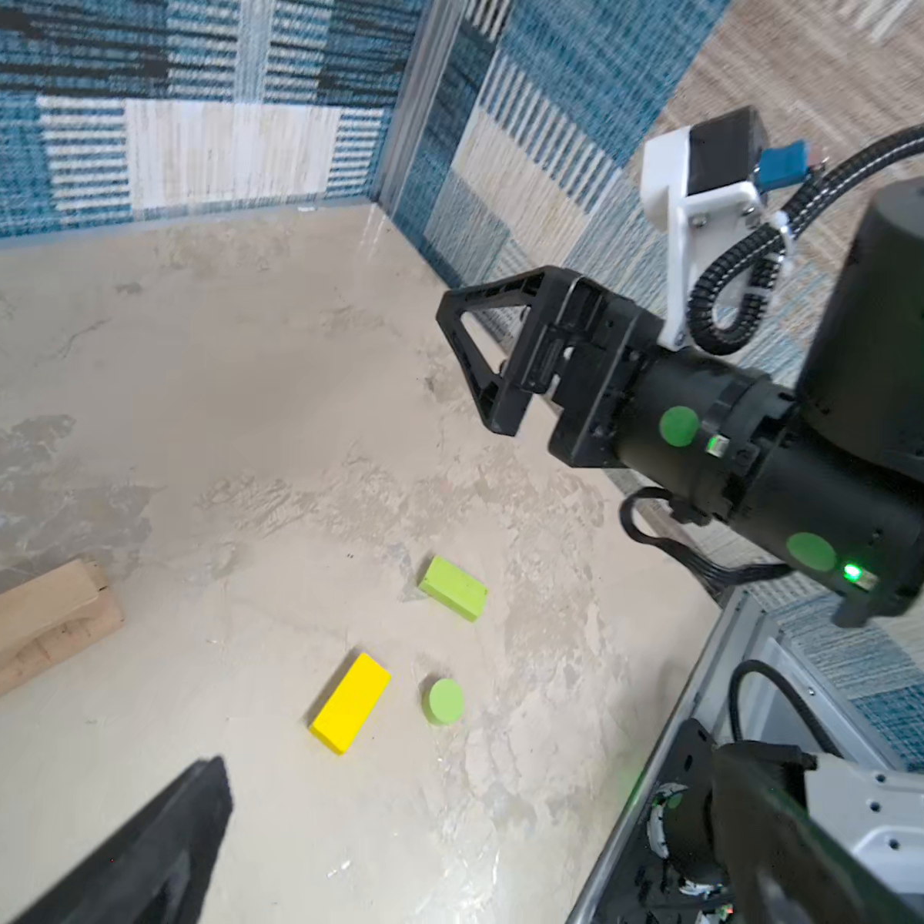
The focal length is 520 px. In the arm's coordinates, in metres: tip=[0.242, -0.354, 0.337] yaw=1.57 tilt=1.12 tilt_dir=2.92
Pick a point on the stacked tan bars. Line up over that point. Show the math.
Stacked tan bars: pixel (35, 623)
Where the gripper would land: (263, 809)
Gap right in the image ≈ -0.150 m
Gap up in the image ≈ 0.085 m
Image right, in the arm's axes = (cos(yaw), sin(yaw)) = (cos(1.57), sin(1.57)) = (0.001, 1.000)
Image up, in the arm's axes = (-sin(yaw), cos(yaw)) = (-1.000, 0.001)
Move = gap right · image right + gap up · image up = -0.150 · (0.001, 1.000) + 0.085 · (-1.000, 0.001) = (-0.085, -0.150) m
Target = tip + move = (0.242, -0.354) + (-0.085, -0.150) = (0.157, -0.504) m
Length of the move = √((-0.085)² + (-0.150)²) = 0.172 m
Lined up before the move (within 0.02 m)? 0.172 ≥ 0.02, so no
